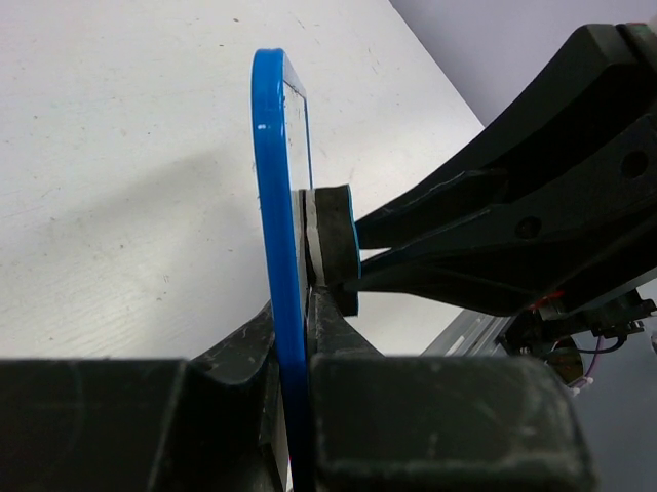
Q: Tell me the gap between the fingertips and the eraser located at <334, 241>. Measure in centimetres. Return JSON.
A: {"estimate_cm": 2.2}
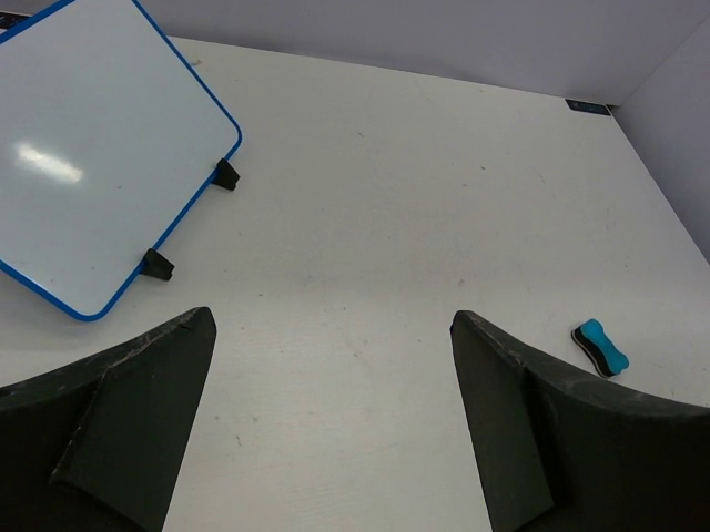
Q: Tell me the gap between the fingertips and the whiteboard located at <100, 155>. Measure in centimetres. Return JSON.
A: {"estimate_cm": 37.5}
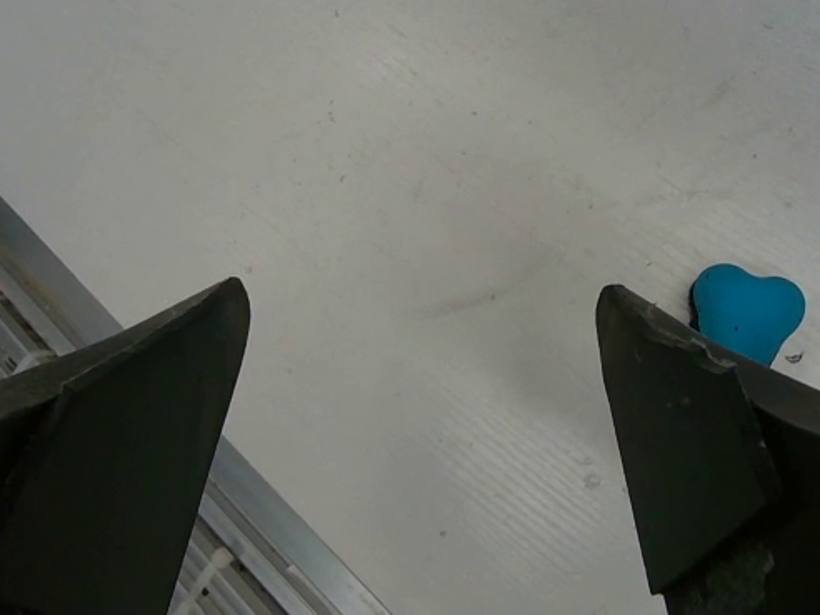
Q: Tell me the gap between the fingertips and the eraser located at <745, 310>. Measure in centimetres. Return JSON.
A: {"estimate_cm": 14.9}
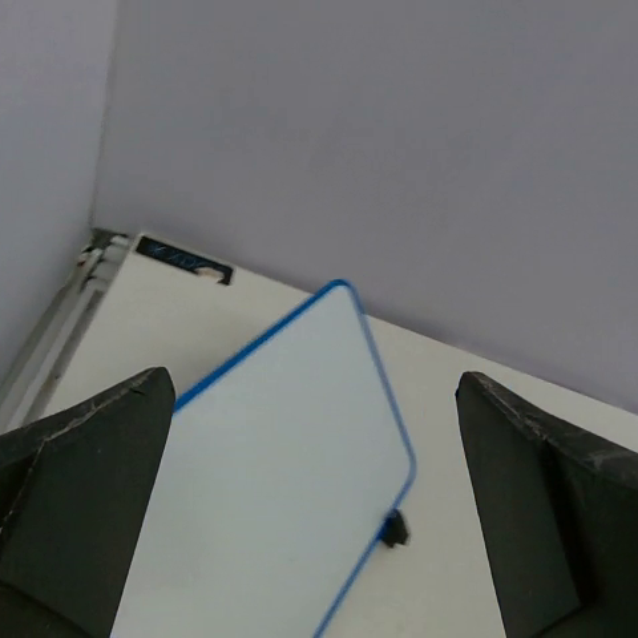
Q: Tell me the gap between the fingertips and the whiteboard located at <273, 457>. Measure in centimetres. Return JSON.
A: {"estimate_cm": 22.6}
